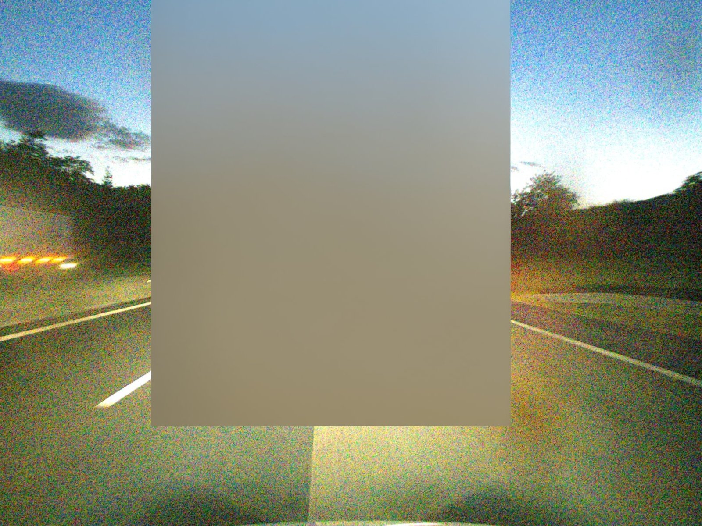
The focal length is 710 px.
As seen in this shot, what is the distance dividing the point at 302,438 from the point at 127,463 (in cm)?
156

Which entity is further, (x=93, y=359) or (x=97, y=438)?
(x=93, y=359)

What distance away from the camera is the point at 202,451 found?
18.6 feet

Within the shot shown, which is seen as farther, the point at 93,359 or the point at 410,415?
the point at 93,359

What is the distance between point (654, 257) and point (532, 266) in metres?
16.1

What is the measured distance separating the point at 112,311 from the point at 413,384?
13.2m

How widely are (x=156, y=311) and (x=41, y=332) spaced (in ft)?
19.9

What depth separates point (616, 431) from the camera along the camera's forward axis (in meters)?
6.61

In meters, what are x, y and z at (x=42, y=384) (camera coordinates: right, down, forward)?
(-3.79, 1.42, 8.66)

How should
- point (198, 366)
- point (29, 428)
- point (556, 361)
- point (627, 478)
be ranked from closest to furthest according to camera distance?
point (627, 478) < point (29, 428) < point (198, 366) < point (556, 361)

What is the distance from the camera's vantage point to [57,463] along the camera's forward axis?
5219 mm

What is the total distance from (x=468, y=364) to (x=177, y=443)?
19.6 ft

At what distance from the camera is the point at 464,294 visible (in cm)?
1623

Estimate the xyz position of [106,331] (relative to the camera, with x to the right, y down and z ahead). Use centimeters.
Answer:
(-512, 137, 1477)

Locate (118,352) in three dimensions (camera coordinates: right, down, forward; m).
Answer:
(-3.79, 1.39, 11.50)

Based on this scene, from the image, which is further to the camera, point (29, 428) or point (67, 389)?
point (67, 389)

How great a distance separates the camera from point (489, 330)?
1640 centimetres

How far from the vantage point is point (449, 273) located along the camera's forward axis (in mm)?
16208

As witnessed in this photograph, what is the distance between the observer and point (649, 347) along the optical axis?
13.4 m

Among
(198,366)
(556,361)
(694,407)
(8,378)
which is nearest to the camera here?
(694,407)

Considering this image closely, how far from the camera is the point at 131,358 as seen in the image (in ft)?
35.6

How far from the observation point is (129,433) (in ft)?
20.5

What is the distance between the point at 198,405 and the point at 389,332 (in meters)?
8.46
